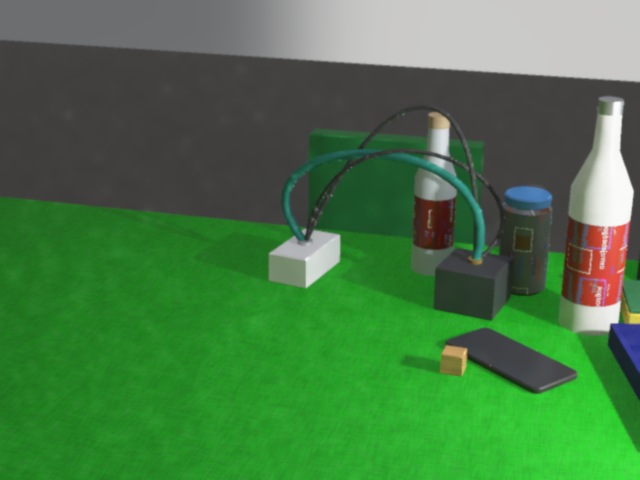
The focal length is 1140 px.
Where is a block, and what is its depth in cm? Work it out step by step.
Pixel: (453, 360)
Edge pixels: (451, 374), (455, 347)
Span in the image = √((455 - 451)² + (374 - 347)²) = 27 px
Physical span ≈ 3.2 cm
Distance from the camera = focal length × physical span / span in the image = 1140 × 3.2 / 27 = 135.1 cm
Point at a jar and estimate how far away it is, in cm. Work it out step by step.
Pixel: (527, 237)
Edge pixels: (519, 295), (529, 187)
Span in the image = √((529 - 519)² + (295 - 187)²) = 108 px
Physical span ≈ 15.0 cm
Distance from the camera = focal length × physical span / span in the image = 1140 × 15.0 / 108 = 158.3 cm
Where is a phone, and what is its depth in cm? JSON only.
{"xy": [513, 360], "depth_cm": 138.1}
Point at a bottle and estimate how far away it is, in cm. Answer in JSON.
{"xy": [433, 204], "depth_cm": 161.2}
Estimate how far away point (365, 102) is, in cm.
529.8
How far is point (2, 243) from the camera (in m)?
1.75
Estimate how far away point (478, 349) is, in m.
1.41
